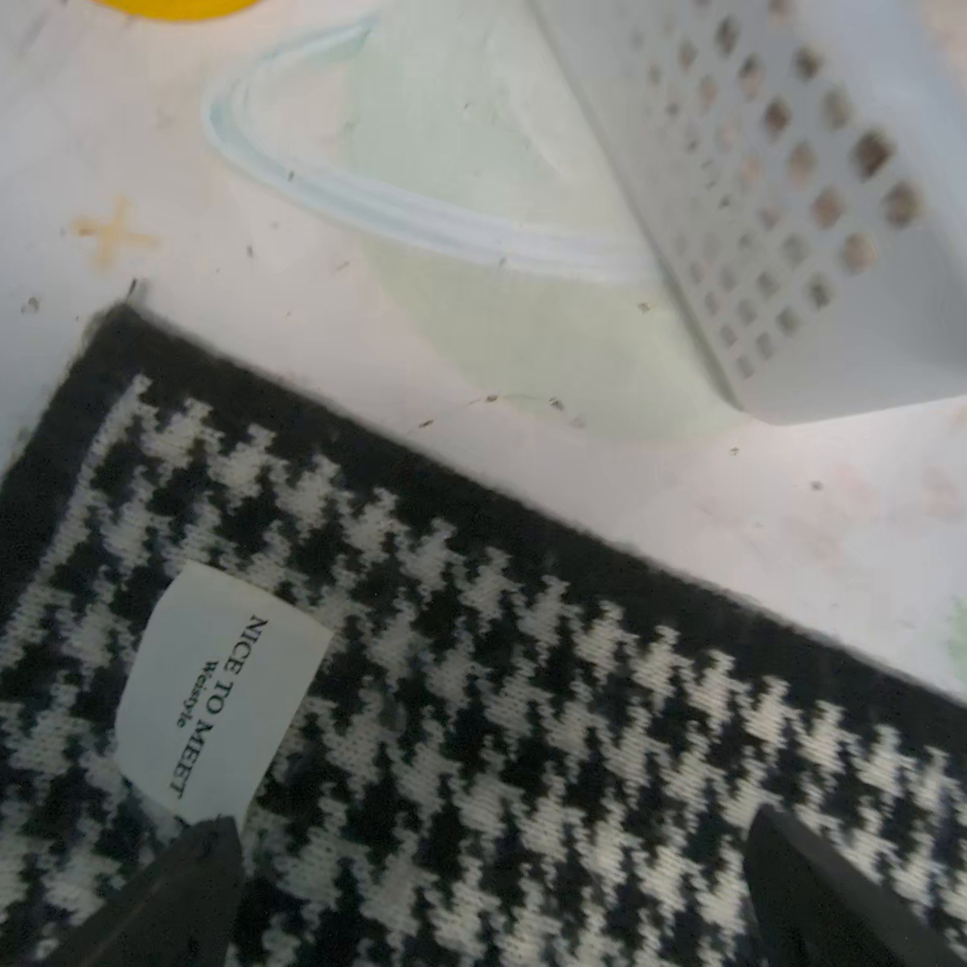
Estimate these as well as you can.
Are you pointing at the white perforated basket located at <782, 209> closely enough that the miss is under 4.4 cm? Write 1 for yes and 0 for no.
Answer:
0
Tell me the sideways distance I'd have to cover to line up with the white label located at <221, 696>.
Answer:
7.0 cm to the left.
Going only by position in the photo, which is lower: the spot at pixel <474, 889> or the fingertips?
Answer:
The spot at pixel <474, 889>.
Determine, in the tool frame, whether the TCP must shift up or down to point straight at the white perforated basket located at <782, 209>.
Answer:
Up.
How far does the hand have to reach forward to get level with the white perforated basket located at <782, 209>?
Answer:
6.1 cm.
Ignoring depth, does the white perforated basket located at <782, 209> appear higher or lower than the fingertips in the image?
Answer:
Higher.
